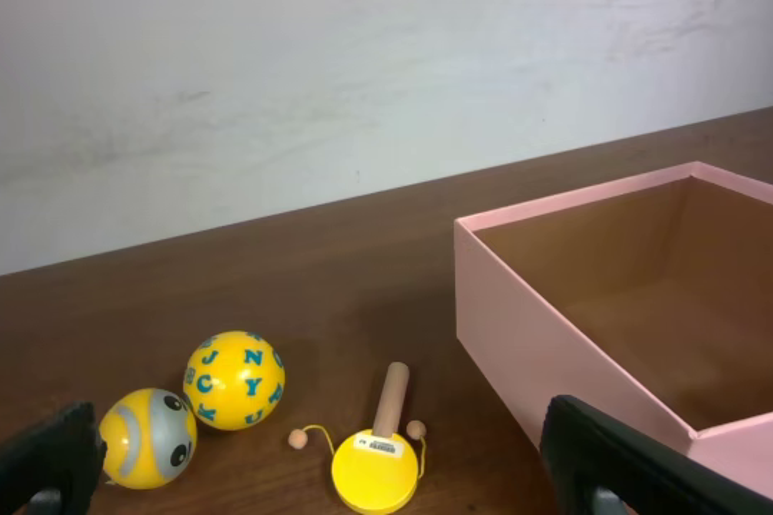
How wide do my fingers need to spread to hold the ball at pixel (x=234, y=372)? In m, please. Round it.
~0.06 meters.
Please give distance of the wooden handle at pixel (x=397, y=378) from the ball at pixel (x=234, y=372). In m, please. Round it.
~0.11 meters.
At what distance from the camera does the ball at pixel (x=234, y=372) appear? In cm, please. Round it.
~28 centimeters.
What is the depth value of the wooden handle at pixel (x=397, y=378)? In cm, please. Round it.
~31 centimeters.
